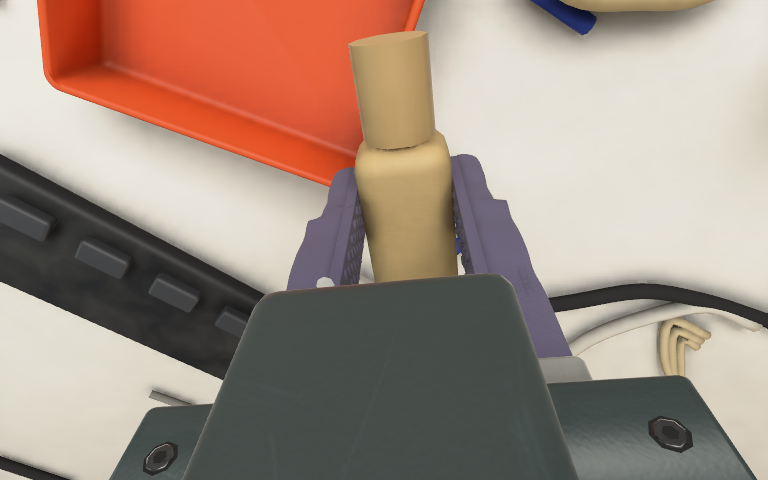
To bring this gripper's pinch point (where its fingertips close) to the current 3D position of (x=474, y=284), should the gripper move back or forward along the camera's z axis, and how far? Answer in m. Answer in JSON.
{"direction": "back", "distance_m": 0.118}

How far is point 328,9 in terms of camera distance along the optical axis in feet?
0.963

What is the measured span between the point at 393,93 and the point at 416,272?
0.062m

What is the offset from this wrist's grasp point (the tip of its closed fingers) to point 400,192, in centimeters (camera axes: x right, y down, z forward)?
(-0.4, 0.8, -2.9)

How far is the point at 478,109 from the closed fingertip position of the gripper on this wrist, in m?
0.211

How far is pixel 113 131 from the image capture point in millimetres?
366

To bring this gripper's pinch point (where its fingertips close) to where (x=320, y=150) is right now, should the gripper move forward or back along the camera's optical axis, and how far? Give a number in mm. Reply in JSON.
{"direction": "forward", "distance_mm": 169}

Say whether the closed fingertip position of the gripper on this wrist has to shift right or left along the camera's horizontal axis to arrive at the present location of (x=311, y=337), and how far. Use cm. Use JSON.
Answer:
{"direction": "left", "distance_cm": 1.6}

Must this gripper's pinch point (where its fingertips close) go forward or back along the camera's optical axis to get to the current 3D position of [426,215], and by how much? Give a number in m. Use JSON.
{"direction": "back", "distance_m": 0.025}

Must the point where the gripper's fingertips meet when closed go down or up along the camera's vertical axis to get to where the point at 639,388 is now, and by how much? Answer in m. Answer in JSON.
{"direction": "down", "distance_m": 0.043}

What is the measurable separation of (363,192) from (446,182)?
1.06 inches

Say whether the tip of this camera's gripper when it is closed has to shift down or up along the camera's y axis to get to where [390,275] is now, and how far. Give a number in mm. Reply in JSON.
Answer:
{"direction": "down", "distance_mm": 36}

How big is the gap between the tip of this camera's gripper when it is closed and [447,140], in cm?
21.1

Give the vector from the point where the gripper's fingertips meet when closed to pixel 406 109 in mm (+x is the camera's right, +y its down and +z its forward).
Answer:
(-2, -16, -39)

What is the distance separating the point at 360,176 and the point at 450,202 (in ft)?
0.102

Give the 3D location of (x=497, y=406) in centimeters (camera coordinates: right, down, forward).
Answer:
(0.9, 1.4, 3.6)

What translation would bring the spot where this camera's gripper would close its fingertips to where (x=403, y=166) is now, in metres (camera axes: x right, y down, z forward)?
(-0.003, 0.000, -0.033)

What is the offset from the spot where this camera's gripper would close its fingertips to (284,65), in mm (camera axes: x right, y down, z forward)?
(-82, -105, 149)

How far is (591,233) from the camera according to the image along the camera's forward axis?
412 millimetres

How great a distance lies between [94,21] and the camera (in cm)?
30.4
